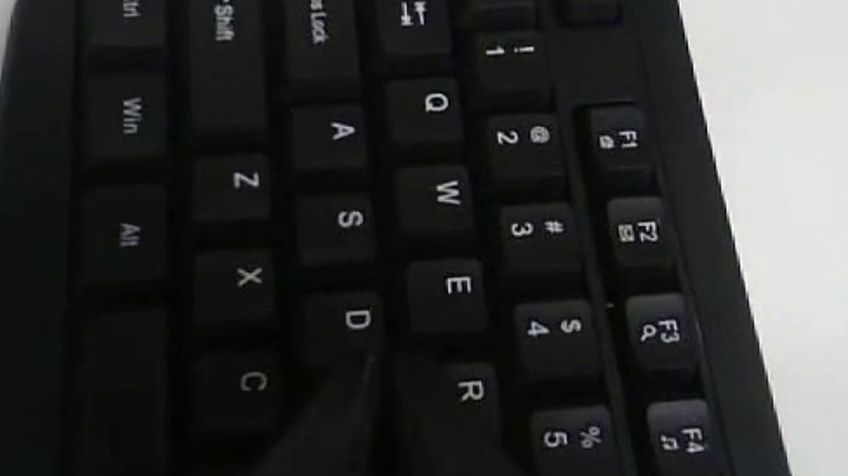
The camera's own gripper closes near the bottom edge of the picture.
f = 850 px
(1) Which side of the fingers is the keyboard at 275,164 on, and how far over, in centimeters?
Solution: left by 2.0
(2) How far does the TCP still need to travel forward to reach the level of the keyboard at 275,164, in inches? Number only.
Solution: 2.2
